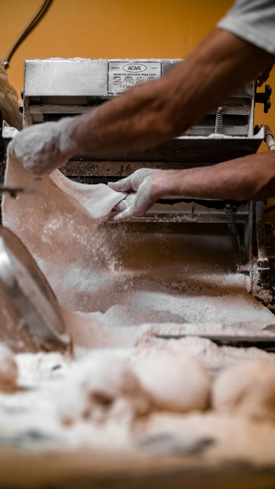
Input: camera to the metal nameplate located at (131,74) distance pls
Output: 1.00 m
Input: Report the point-to-point distance between point (184,397) and point (264,28).
Output: 0.42 m
Input: checking depth order, point (122,201) or the dough ball located at (174,382) nearer the camera?
Output: the dough ball located at (174,382)
Input: Estimate the camera's range to the metal spring located at (233,235).
Output: 1.01 m
